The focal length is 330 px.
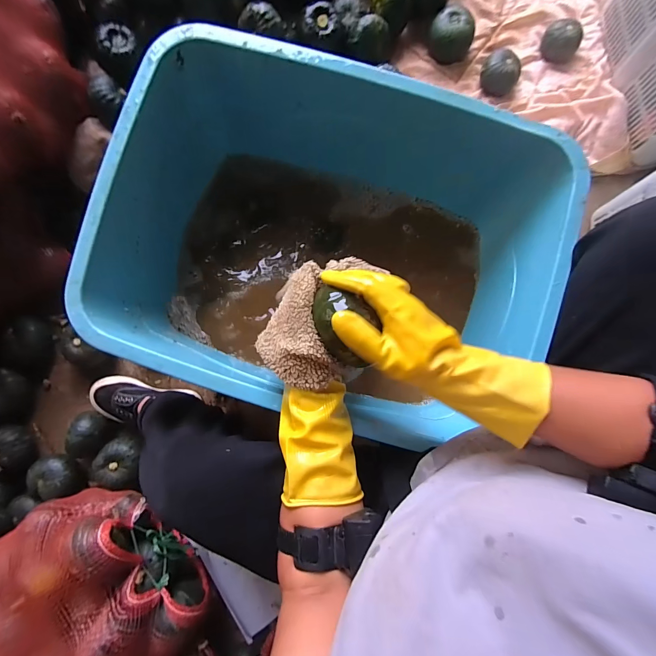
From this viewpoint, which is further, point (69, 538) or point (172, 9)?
point (172, 9)

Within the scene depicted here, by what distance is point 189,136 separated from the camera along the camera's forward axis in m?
0.54

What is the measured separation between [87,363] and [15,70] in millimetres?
528

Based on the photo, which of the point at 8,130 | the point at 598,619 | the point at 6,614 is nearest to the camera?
the point at 598,619

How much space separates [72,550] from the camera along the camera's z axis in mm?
482

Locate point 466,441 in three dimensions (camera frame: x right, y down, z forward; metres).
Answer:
(0.157, 0.130, 0.375)

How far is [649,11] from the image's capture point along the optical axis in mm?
653

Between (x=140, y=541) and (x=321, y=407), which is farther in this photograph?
(x=140, y=541)

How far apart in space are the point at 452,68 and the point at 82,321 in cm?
87.1

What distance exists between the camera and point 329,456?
0.34 meters

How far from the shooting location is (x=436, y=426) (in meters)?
0.47

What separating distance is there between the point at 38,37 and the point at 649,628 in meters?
1.02

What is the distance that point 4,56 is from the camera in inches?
22.31

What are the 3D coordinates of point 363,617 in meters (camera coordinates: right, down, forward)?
(0.022, 0.179, 0.197)

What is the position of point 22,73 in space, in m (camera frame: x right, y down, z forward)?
(-0.532, -0.442, 0.589)

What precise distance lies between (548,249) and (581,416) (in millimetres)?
241

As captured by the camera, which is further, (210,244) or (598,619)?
(210,244)

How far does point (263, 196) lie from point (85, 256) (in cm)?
31.6

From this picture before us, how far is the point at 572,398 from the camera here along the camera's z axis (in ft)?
1.02

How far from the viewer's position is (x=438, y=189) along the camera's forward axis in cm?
66.7

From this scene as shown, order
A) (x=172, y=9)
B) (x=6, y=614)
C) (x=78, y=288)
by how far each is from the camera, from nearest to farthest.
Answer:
(x=78, y=288), (x=6, y=614), (x=172, y=9)

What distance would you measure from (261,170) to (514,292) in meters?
0.48

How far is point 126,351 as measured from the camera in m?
0.41
